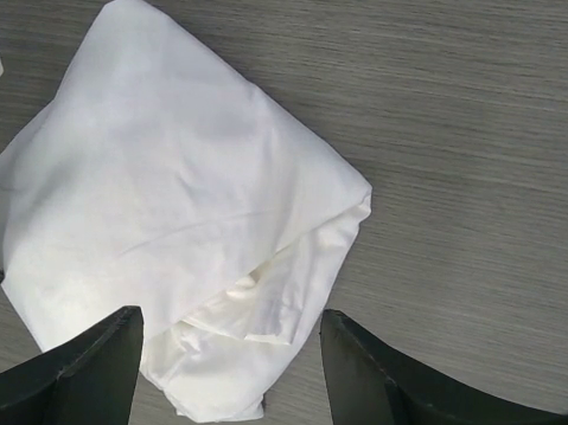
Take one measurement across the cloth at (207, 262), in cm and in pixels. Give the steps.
Actual span: about 22.4 cm
Endpoints: (29, 123), (305, 339)
Span in the image = sqrt((305 - 29)^2 + (339 - 123)^2) = 350 px
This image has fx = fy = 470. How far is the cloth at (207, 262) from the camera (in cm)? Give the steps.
Depth = focal length * actual span / span in the image = 470 * 22.4 / 350 = 30.1 cm
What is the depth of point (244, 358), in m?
0.296
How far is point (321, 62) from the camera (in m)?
0.294
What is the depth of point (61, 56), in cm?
33.5
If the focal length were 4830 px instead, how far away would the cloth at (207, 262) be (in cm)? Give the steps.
Depth = focal length * actual span / span in the image = 4830 * 22.4 / 350 = 309.1 cm
